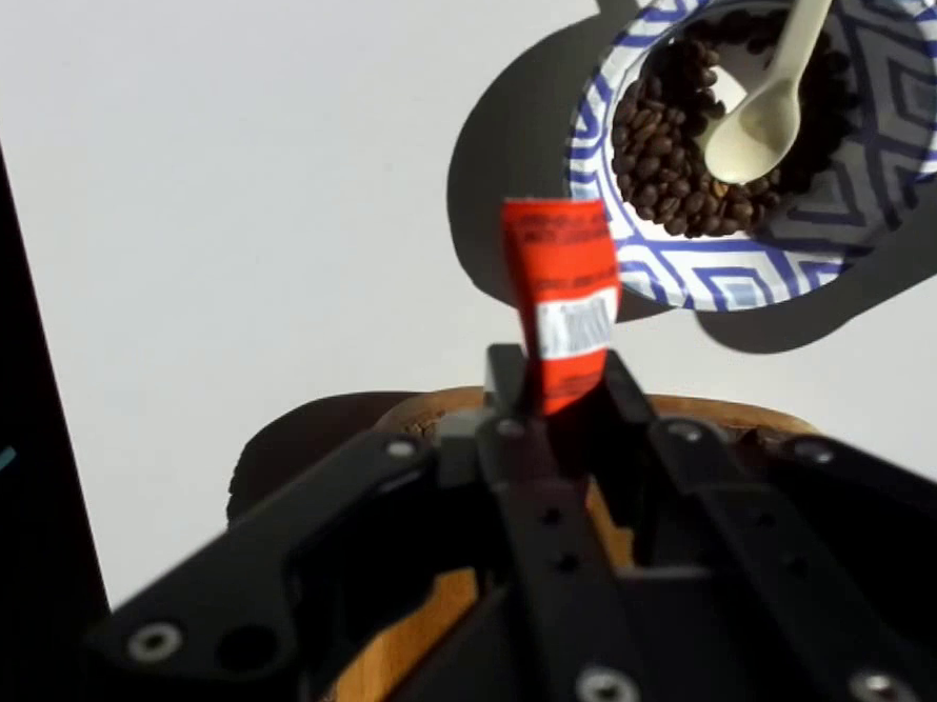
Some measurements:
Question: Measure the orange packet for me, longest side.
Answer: 3.7cm

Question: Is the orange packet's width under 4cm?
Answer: Yes

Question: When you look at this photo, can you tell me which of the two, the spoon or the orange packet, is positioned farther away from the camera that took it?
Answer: The spoon

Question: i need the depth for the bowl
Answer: 33.8cm

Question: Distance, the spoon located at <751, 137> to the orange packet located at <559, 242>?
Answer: 22.9cm

